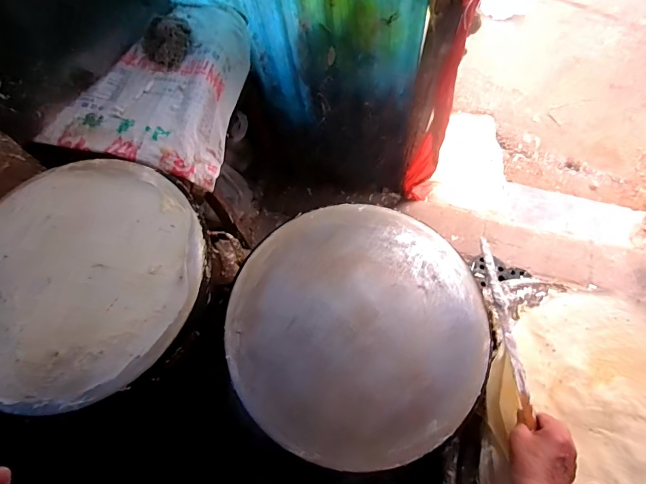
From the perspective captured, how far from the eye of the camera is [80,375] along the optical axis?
50.8cm

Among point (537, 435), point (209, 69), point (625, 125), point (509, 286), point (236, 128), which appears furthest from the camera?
point (625, 125)

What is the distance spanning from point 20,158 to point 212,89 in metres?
0.416

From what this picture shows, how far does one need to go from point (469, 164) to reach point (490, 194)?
161 mm

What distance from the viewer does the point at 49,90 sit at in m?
0.846

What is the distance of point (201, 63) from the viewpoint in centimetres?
89.9

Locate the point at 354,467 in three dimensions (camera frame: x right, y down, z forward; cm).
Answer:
(4.1, 29.0, 48.6)

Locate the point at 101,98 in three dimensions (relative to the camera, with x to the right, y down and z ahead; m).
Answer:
(-0.494, -0.321, 0.868)

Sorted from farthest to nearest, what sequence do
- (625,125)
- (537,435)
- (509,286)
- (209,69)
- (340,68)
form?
(625,125) > (340,68) > (209,69) > (509,286) > (537,435)

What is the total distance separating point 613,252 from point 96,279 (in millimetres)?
1608

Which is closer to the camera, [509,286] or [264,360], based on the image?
[264,360]

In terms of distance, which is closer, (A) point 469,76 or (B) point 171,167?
(B) point 171,167

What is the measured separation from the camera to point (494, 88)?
2.104 m

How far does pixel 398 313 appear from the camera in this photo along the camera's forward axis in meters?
0.540

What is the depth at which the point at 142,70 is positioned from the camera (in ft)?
2.973

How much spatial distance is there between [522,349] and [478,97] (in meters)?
1.838

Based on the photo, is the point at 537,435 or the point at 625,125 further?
the point at 625,125

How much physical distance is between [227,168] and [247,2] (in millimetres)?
491

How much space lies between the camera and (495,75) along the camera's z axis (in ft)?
6.953

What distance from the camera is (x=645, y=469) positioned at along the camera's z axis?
54.0 cm

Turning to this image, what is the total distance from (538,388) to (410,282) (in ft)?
0.901

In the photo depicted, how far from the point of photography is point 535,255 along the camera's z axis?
4.607 feet

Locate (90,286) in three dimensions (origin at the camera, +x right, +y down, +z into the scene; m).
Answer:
(-0.329, 0.064, 0.551)
